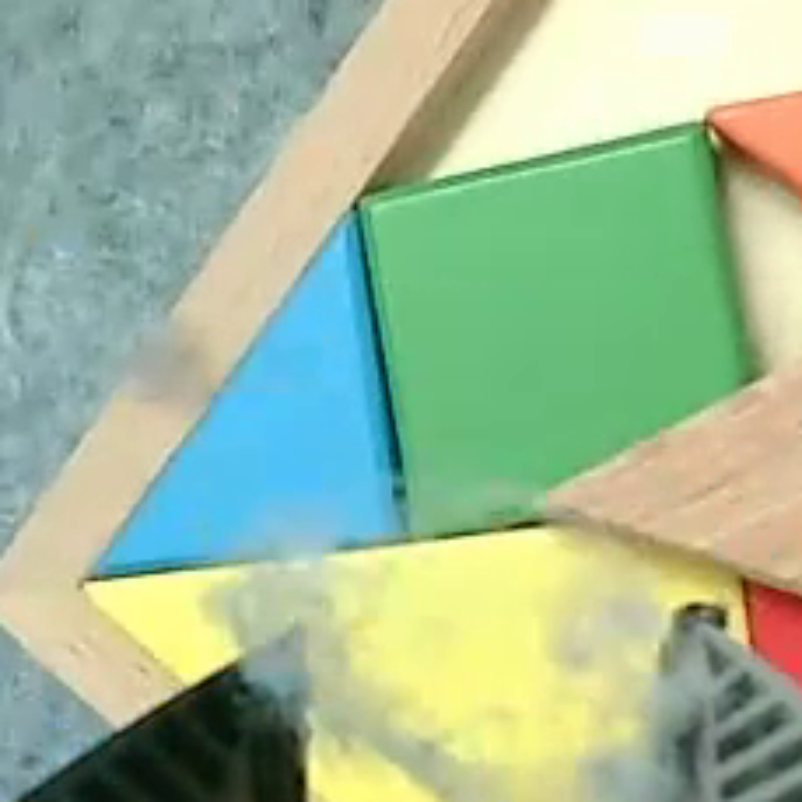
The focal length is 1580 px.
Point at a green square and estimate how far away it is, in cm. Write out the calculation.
Location: (562, 323)
Endpoints: (385, 365), (736, 297)
Span in the image = sqrt((736 - 385)**2 + (365 - 297)**2) = 358 px
True span ~ 3.5 cm
Depth = focal length * true span / span in the image = 1580 * 3.5 / 358 = 15.4 cm
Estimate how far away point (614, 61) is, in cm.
16.0
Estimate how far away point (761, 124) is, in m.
0.149
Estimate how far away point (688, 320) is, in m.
0.149
